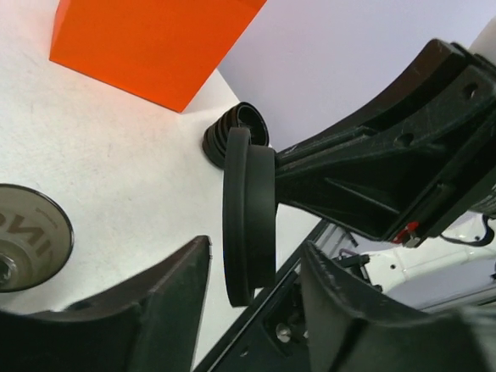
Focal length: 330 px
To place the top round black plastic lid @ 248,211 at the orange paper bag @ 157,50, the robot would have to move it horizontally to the left in the image.
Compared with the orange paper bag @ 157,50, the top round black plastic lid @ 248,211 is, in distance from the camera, closer.
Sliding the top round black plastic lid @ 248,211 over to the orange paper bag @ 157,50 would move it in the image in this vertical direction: up.
